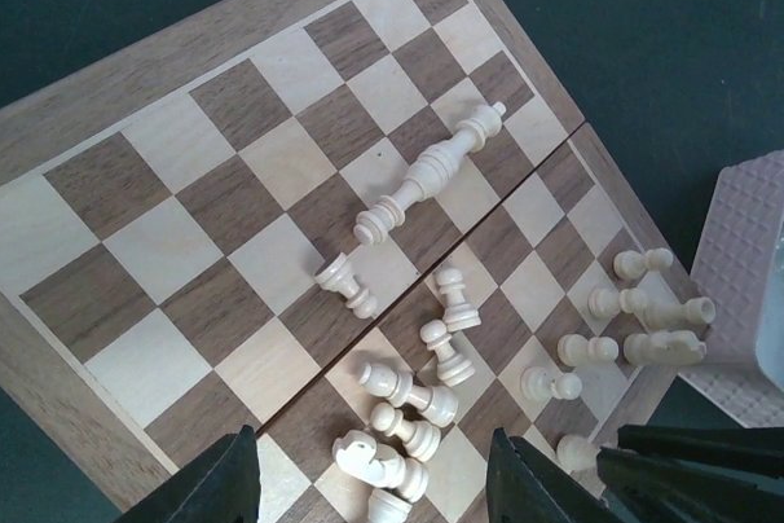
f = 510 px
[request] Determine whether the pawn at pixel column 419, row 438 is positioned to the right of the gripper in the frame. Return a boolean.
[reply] true
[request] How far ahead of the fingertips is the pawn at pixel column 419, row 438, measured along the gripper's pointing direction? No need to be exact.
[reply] Around 3 in to go.
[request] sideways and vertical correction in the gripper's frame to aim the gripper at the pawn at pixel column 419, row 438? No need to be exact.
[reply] Shift 1 in right and 3 in down.
